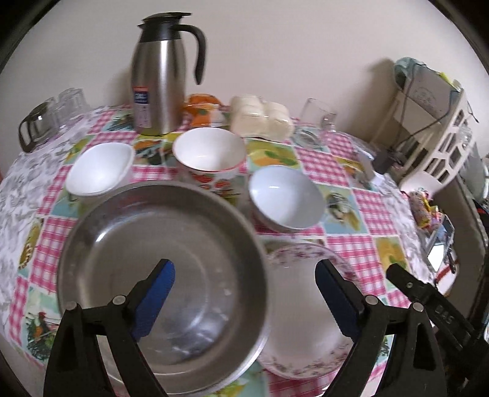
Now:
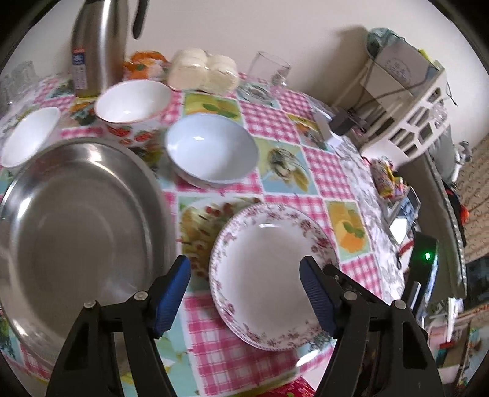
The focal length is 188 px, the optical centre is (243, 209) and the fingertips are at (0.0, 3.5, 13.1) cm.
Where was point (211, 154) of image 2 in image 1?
[285, 202]
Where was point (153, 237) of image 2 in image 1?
[247, 275]
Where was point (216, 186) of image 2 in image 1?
[295, 232]
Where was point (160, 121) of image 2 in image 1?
[237, 170]
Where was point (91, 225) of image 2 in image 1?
[181, 262]
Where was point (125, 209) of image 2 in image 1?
[217, 249]
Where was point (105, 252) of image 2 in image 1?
[197, 287]
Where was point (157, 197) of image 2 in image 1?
[255, 243]
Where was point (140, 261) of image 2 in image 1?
[233, 295]
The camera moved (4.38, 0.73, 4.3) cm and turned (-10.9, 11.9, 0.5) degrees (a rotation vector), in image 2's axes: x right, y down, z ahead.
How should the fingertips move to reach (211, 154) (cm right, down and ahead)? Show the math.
In image 1: (285, 202)
Lens distortion: small
Without the rotation = (285, 202) rotated by (10.9, -11.9, -0.5) degrees = (245, 166)
Parallax in x = 245 - 211 = 34 px
Pixels from centre = 245 - 243 = 2 px
Depth = (focal length * move right - pixels from centre * move ahead) / parallax = (188 * 4.38 - 2 * 4.3) / 34 = (823.44 - 8.6) / 34 = 814.84 / 34 = 24.0 cm
Right of the camera ≈ -4.2 cm
Down from the camera ≈ -7.3 cm
Offset = (right, down, depth) - fingertips = (-4.2, -7.3, 24.0) - (0.0, 3.5, 13.1) = (-4.2, -10.8, 10.9) cm
Between the fingers? no
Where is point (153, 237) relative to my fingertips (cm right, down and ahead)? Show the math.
In image 1: (247, 275)
Lens distortion: too large to triangulate
Depth ≈ 14.8 cm
Right of the camera ≈ -7.8 cm
Down from the camera ≈ 2.4 cm
Offset = (right, down, depth) - fingertips = (-7.8, 2.4, 14.8) - (0.0, 3.5, 13.1) = (-7.8, -1.1, 1.7) cm
Between the fingers? no
